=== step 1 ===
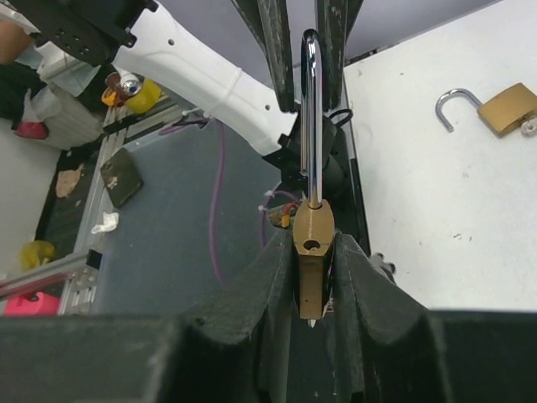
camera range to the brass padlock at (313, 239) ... 0.13 metres
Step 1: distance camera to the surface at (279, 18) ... 0.12 metres
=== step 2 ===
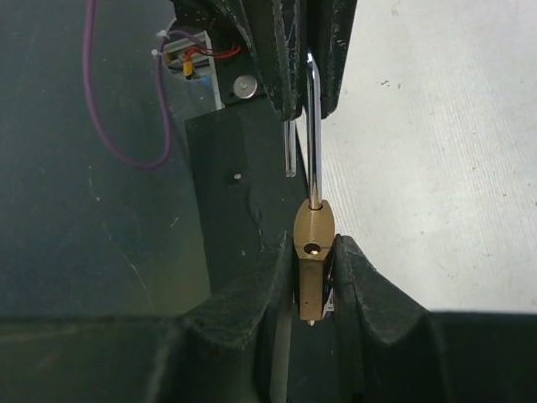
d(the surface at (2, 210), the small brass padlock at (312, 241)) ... 0.63 metres
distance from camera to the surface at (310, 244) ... 0.13 metres
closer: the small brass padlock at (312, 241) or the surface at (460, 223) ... the small brass padlock at (312, 241)
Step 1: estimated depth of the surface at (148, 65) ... 0.44 metres
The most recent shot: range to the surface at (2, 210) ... 0.63 metres
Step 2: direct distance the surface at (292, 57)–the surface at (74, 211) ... 0.54 metres
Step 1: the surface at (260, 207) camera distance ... 0.68 metres
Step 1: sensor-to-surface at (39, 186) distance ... 2.64 metres
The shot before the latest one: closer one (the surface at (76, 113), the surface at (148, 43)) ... the surface at (148, 43)
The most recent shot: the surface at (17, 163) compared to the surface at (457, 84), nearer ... the surface at (457, 84)
